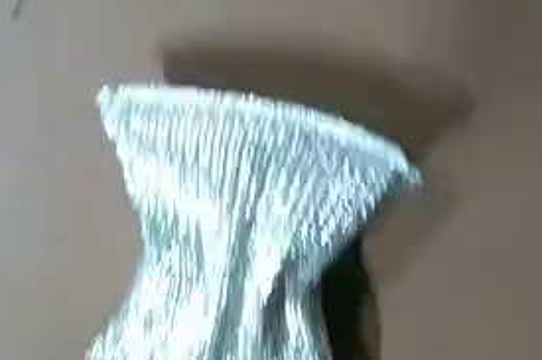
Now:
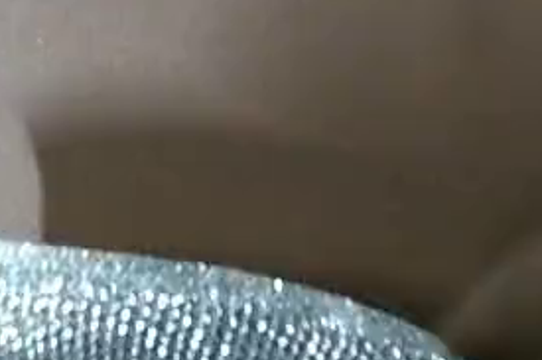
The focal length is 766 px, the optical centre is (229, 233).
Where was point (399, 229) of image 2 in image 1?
[376, 117]
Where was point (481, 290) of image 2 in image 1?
[423, 156]
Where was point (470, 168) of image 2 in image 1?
[415, 80]
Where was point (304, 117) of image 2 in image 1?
[326, 49]
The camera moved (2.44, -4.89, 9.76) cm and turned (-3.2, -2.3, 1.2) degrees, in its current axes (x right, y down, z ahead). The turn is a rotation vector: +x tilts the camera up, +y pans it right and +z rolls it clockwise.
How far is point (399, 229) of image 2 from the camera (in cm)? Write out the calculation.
Same point in image 1: (376, 117)
Lens distortion: small
Corrected for the turn = (376, 117) rotated by (3.2, 2.3, -1.2) degrees = (407, 68)
Disparity in y = 68 − 229 = -161 px
Pixels from centre = 68 − 233 = -165 px
Depth = (focal length × move down − pixels from centre × move ahead) ÷ disparity = (766 × (-4.89) − (-165) × 9.76) ÷ (-161) = (-3745.74 − (-1610.4)) ÷ (-161) = -2135.34 ÷ (-161) = 13.3 cm
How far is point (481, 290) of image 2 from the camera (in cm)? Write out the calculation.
Same point in image 1: (423, 156)
Lens distortion: small
Corrected for the turn = (423, 156) rotated by (3.2, 2.3, -1.2) degrees = (456, 107)
Disparity in y = 107 − 290 = -183 px
Pixels from centre = 107 − 233 = -126 px
Depth = (focal length × move down − pixels from centre × move ahead) ÷ disparity = (766 × (-4.89) − (-126) × 9.76) ÷ (-183) = (-3745.74 − (-1229.76)) ÷ (-183) = -2515.98 ÷ (-183) = 13.7 cm
